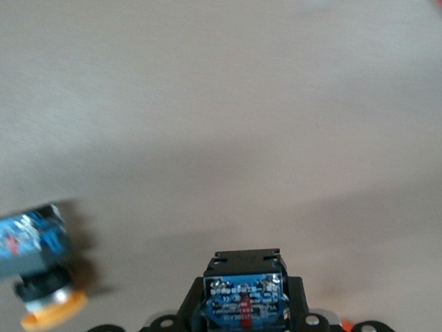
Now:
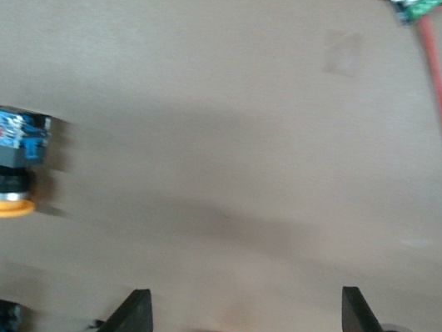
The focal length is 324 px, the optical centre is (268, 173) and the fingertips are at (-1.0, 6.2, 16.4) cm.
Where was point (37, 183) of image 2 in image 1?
[76, 271]
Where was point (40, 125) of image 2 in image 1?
[49, 215]
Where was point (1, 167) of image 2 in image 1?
[35, 272]
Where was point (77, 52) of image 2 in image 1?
[47, 126]
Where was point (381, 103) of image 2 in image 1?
[371, 21]
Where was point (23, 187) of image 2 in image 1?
[65, 280]
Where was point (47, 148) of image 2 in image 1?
[67, 233]
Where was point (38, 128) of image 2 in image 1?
[49, 218]
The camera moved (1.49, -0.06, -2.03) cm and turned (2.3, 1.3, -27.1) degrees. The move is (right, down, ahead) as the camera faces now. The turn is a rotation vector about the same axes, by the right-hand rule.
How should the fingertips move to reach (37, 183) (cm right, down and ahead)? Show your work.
Match in image 1: (76, 271)
Lens distortion: small
Corrected for the turn = (76, 271) rotated by (-2.3, -1.3, 27.1) degrees = (37, 184)
Parallax in y = 184 - 183 = 1 px, too small to triangulate
Estimated depth ≈ 25.8 cm
Right of the camera ≈ -18.7 cm
Down from the camera ≈ 0.9 cm
From the fingertips = (right, down, depth) - fingertips = (-18.7, 0.9, 25.8) - (-1.0, 6.2, 16.4) = (-17.7, -5.3, 9.4) cm
If I closed now, would that point be between the fingertips? no
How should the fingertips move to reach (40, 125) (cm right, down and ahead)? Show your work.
Match in image 1: (49, 215)
Lens distortion: small
Corrected for the turn = (49, 215) rotated by (-2.3, -1.3, 27.1) degrees = (40, 121)
Parallax in y = 121 - 125 = -4 px, too small to triangulate
Estimated depth ≈ 24.0 cm
Right of the camera ≈ -17.2 cm
Down from the camera ≈ -3.6 cm
From the fingertips = (right, down, depth) - fingertips = (-17.2, -3.6, 24.0) - (-1.0, 6.2, 16.4) = (-16.2, -9.8, 7.6) cm
If I closed now, would that point be between the fingertips? no
